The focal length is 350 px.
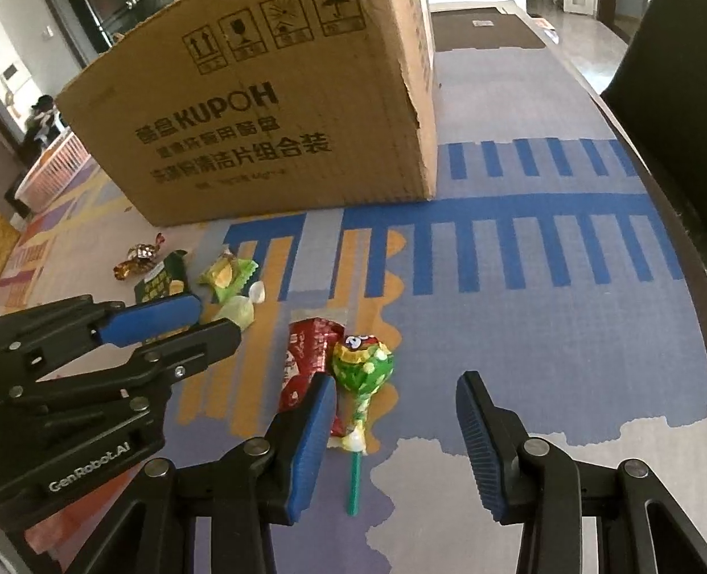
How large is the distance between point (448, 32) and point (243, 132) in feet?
1.114

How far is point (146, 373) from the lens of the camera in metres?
0.106

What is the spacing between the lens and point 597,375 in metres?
0.120

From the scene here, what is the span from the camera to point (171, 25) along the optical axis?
10.8cm

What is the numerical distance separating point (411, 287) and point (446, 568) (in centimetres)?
13.0

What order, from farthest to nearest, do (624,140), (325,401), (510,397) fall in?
(624,140)
(510,397)
(325,401)

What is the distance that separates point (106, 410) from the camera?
0.086 meters

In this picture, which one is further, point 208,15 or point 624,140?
point 624,140

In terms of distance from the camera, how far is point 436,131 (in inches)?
9.04

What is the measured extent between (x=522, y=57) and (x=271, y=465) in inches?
15.16

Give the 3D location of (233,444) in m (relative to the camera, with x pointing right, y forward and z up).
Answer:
(-0.061, 0.154, -0.077)

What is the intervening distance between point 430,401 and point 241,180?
16.3cm

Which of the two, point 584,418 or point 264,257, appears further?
point 264,257

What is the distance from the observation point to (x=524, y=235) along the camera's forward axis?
0.544 feet

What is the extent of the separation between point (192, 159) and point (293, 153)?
0.068m

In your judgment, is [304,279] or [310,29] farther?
[304,279]

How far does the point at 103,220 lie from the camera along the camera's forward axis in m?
0.329

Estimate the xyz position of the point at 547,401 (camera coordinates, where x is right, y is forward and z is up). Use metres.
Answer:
(0.079, 0.123, -0.048)

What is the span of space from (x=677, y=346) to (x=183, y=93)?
272 mm

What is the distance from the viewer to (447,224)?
0.602ft

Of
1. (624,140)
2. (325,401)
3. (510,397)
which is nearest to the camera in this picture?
(325,401)

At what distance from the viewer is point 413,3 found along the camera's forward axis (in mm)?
134

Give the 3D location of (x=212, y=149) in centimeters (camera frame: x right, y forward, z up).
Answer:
(-8.2, 17.8, 7.7)
